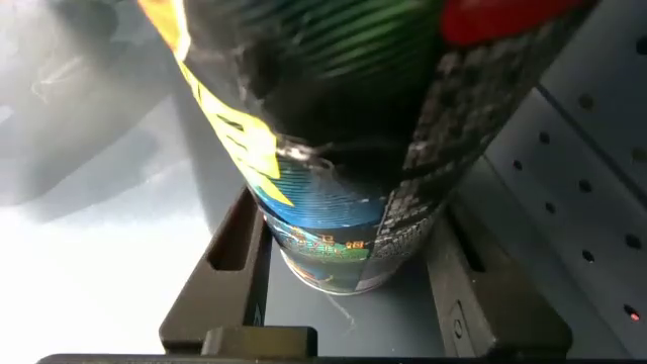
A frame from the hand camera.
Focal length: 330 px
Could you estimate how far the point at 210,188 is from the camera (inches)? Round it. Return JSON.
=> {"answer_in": 8}
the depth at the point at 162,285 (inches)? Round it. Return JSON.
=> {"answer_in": 7}
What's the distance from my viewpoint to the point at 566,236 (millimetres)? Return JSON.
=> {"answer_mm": 160}
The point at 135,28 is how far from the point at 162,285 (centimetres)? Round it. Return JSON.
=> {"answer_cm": 20}
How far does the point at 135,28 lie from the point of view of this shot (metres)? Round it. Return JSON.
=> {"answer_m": 0.25}
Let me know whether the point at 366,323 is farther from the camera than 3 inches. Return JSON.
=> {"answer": true}
